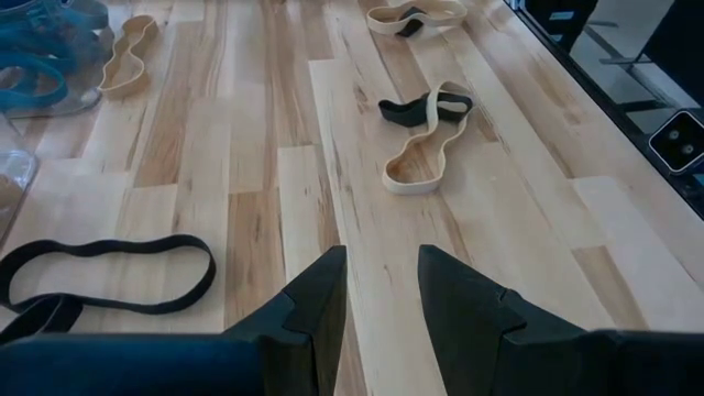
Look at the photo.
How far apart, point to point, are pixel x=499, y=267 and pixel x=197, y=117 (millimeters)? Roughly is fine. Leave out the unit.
317
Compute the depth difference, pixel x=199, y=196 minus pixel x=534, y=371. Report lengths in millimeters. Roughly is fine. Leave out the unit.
252
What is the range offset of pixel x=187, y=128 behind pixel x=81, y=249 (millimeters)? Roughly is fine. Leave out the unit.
88
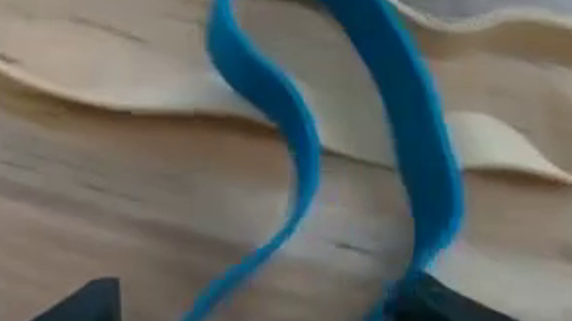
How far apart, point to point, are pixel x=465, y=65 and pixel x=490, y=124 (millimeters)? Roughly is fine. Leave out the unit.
13
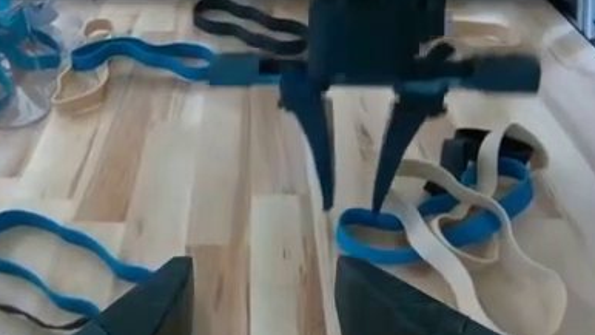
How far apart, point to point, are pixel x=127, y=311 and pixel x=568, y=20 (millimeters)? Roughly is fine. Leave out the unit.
663
